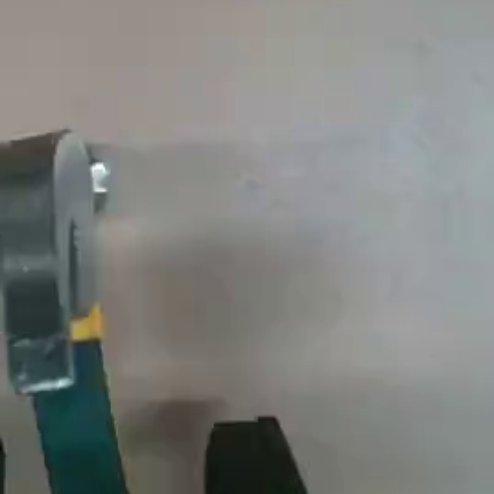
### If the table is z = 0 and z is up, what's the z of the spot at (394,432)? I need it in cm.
0.0

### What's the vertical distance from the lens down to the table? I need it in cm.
20.5

